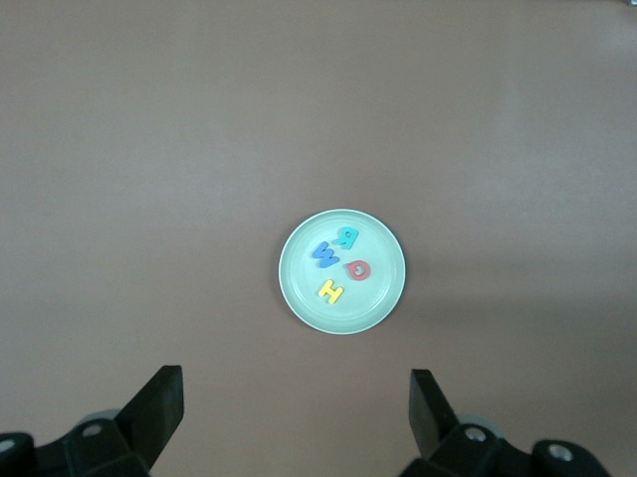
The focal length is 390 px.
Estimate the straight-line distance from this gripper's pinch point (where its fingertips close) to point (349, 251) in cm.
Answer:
47.0

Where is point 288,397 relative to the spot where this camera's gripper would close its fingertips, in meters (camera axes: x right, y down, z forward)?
(-0.047, 0.203, 0.492)

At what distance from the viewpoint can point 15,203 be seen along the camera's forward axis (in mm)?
634

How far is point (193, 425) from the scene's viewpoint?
0.66m

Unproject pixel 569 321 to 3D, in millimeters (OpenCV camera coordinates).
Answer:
(416, 132, 641)

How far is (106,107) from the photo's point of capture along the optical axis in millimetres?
623

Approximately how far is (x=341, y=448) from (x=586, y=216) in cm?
56.7

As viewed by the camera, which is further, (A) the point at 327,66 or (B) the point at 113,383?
(B) the point at 113,383

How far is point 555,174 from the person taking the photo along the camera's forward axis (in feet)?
2.04

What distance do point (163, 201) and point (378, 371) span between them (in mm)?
457

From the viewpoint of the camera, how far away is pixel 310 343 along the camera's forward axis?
0.65 m

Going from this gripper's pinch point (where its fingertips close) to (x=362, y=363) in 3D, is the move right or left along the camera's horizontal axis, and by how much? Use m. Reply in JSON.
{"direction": "right", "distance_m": 0.080}

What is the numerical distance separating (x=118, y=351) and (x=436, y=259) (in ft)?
1.83

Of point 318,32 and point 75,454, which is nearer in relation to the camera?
point 75,454

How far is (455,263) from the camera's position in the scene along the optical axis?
635 mm

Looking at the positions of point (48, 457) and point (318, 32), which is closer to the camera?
point (48, 457)

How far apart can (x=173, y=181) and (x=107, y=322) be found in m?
0.27

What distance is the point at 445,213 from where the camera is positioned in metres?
0.63

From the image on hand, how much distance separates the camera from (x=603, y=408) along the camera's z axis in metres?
0.65

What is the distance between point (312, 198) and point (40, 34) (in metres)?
0.51

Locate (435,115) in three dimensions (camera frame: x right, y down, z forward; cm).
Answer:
(18.3, -20.5, 61.9)

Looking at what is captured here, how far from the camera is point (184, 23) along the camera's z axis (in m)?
0.61

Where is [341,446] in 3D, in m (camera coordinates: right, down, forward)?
(0.035, 0.352, 0.661)

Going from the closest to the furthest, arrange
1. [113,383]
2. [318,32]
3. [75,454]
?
[75,454] < [318,32] < [113,383]

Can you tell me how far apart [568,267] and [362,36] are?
50.7 centimetres

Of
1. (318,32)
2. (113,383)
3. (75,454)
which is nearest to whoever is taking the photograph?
(75,454)

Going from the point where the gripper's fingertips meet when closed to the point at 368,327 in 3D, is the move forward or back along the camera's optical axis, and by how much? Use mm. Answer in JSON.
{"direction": "forward", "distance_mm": 455}
